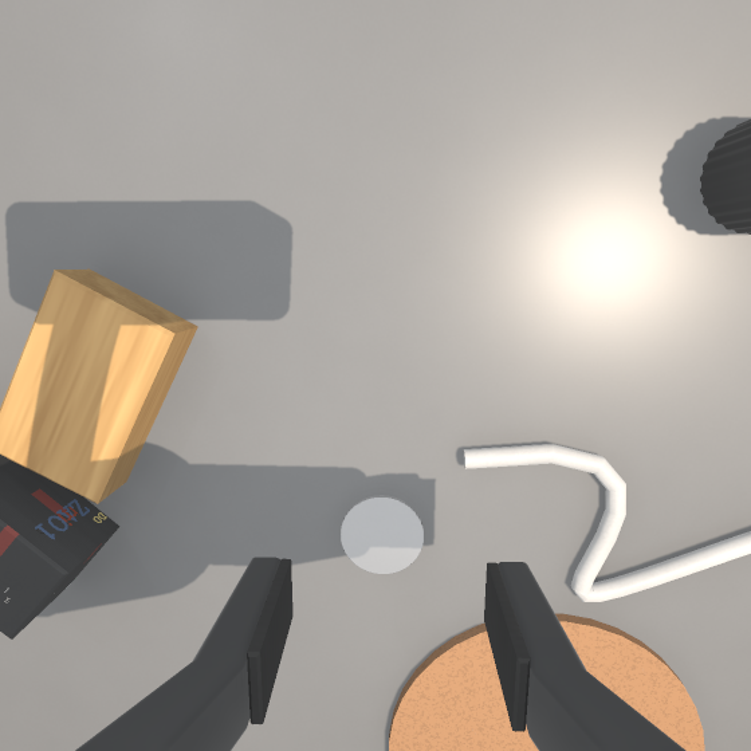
lateral move to align with the block seen at 90,382: 80 millimeters left
the spot at pixel 310,315 in-plane gripper correction: 23 millimeters left and 51 millimeters up
wrist-cam vertical offset from the gripper's centerline to the spot at pixel 604,234: 74 millimeters up
L/R of the spot at pixel 604,234 w.r.t. gripper: right
end effector approach offset of the block seen at 90,382: 39 millimeters
TCP to the coin seen at 382,534 along tool axis: 53 millimeters
